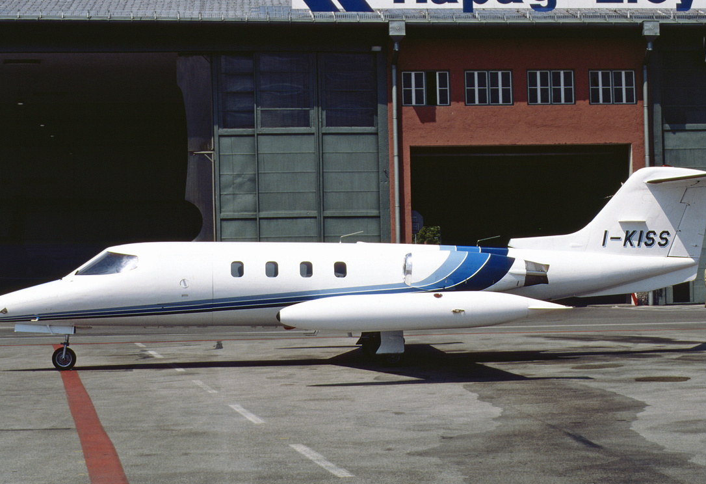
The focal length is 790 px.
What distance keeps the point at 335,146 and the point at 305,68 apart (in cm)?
387

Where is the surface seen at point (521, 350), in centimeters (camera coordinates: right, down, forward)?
(439, 283, 2034)

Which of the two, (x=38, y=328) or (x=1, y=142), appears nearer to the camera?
(x=38, y=328)

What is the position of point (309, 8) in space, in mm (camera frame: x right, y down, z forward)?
(-1943, -10381, 35108)

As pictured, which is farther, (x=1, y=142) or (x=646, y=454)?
(x=1, y=142)

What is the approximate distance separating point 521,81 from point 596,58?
12.8 ft

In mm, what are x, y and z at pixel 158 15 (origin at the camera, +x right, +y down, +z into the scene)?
(-8834, -10294, 36231)

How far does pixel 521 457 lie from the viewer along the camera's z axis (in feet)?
30.2

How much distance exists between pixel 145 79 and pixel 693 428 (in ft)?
133

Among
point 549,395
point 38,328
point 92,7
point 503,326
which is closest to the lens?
point 549,395

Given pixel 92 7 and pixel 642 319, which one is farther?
pixel 92 7

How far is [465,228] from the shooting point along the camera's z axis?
59175 mm

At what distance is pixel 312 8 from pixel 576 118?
44.1ft

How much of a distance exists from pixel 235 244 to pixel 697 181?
11.7 metres

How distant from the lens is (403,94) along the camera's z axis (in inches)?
1466

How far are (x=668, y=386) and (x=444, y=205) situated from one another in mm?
44928

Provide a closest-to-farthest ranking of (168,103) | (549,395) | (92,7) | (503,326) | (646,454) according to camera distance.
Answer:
(646,454)
(549,395)
(503,326)
(92,7)
(168,103)

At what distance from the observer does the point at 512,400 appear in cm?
1312

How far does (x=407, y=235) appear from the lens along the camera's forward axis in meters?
37.0

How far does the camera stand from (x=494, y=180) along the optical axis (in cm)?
5496

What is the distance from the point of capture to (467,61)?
37.3 meters

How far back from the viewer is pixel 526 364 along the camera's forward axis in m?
17.7

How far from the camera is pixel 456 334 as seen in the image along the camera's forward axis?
2519 centimetres
